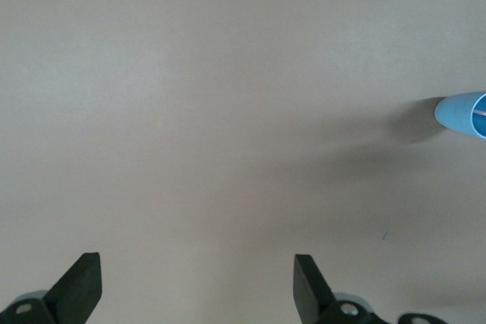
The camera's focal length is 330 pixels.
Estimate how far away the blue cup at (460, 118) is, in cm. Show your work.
True size ≈ 6.5 cm
Opposite edges: (460, 94), (460, 132)
Size in the image = 132 - 94 = 38 px
Depth = focal length × true size / size in the image = 330 × 6.5 / 38 = 56.4 cm
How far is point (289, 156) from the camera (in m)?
0.621
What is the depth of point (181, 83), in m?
0.595
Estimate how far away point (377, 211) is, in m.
0.641
